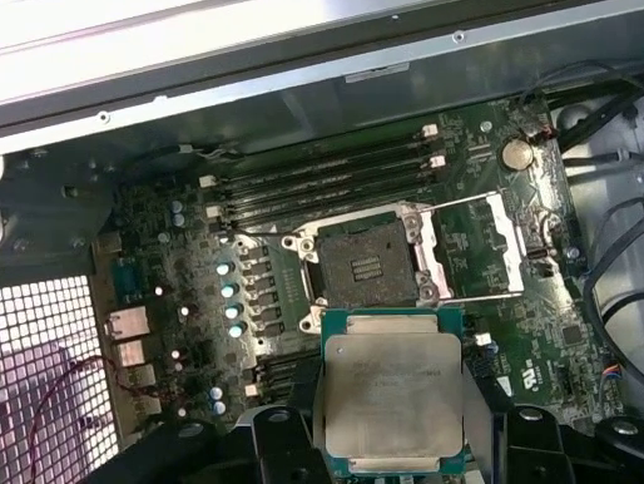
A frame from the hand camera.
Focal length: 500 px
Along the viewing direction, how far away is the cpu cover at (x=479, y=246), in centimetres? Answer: 32.8
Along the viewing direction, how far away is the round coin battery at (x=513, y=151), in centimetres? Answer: 32.7
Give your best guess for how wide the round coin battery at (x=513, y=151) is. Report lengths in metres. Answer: 0.020
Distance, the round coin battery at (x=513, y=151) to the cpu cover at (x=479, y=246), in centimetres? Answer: 6.6
